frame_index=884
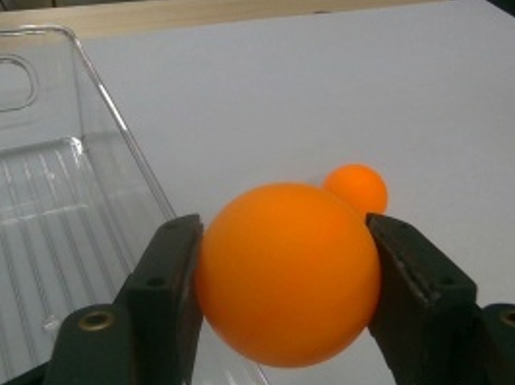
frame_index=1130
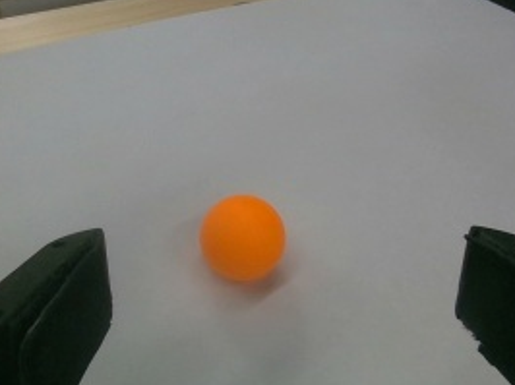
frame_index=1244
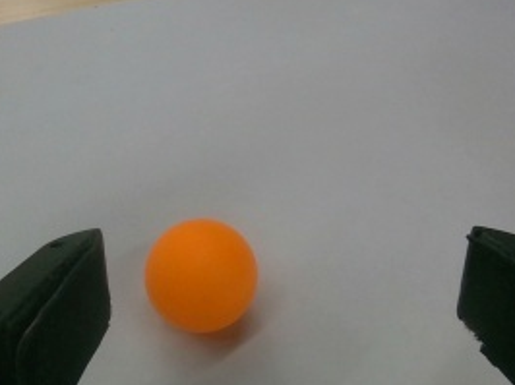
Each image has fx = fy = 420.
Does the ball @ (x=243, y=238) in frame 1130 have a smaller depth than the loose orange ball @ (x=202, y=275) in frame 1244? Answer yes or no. no
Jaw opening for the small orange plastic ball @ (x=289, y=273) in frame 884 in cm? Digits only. 3.2
